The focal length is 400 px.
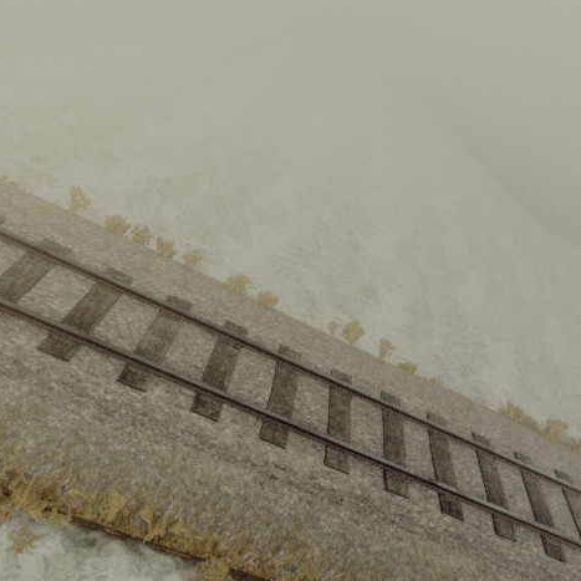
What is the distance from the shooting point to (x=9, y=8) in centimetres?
1862

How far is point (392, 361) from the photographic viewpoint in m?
12.5

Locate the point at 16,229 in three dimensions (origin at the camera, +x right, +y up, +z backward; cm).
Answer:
(-580, 129, -848)

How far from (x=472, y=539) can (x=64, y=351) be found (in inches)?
350

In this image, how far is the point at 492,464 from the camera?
992cm

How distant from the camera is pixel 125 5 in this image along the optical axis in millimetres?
26040

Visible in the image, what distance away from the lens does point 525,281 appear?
23.2 metres

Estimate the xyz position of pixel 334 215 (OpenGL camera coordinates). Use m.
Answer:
(1.97, 3.37, -18.05)

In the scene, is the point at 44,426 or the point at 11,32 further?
the point at 11,32

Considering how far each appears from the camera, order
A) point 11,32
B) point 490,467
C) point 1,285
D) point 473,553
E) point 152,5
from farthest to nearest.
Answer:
point 152,5 > point 11,32 > point 490,467 > point 473,553 > point 1,285

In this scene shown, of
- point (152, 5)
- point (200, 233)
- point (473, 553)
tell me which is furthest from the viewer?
point (152, 5)

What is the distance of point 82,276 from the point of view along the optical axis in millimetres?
8400

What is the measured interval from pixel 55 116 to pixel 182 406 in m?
12.3

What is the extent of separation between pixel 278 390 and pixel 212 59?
2568 centimetres

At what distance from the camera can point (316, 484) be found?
298 inches

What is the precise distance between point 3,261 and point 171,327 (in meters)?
3.42

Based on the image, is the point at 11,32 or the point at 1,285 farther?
the point at 11,32

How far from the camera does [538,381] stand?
1579 centimetres
